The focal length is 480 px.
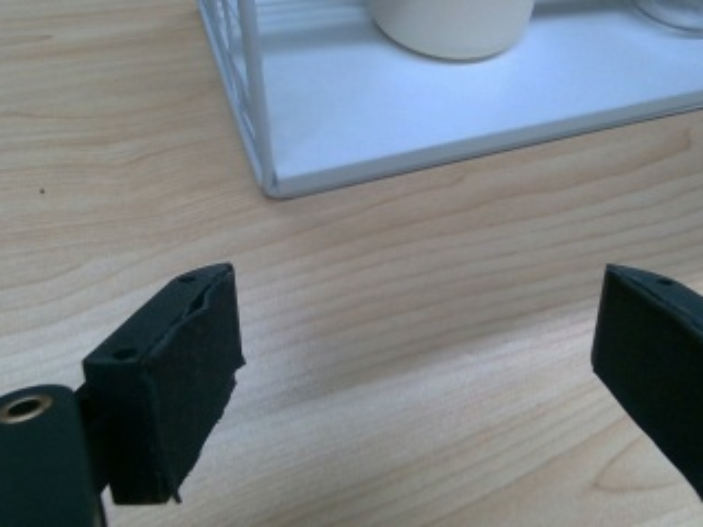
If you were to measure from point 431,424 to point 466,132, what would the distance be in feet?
0.411

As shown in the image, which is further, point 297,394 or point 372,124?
point 372,124

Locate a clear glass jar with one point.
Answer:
[695, 9]

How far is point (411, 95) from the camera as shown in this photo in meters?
0.220

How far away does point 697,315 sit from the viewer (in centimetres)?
7.1

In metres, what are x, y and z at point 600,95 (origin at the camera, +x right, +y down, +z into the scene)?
(0.122, -0.083, 0.229)

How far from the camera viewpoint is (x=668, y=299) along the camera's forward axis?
76 mm

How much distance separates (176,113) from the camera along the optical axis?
22.5cm

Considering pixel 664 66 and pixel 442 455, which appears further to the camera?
pixel 664 66

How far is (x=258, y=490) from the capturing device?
0.139 meters

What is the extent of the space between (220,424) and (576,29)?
0.884 feet

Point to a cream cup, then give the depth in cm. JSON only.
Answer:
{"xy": [453, 25], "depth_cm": 22.0}

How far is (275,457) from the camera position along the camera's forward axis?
144mm

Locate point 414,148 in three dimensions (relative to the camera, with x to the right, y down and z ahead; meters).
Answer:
(0.027, -0.049, 0.201)

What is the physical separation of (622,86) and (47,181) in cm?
26.8

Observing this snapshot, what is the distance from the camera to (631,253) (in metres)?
0.195

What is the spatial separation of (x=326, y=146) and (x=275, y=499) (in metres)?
0.132

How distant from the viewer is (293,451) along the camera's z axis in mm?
145

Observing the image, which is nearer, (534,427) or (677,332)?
(677,332)
